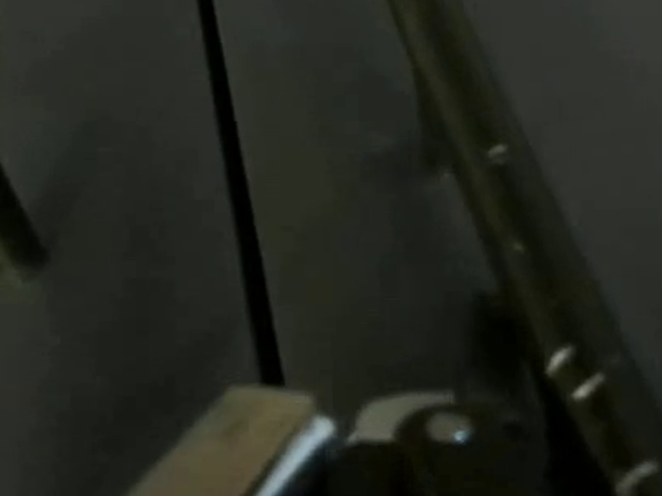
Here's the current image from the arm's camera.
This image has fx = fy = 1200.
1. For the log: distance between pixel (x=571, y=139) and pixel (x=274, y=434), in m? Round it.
0.13 m
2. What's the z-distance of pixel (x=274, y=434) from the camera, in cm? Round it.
12 cm
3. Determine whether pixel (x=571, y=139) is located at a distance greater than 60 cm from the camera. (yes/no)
no
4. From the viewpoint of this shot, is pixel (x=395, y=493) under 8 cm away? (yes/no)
no
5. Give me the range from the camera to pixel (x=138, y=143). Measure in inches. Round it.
10 in
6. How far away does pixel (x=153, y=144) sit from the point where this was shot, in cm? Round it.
26 cm
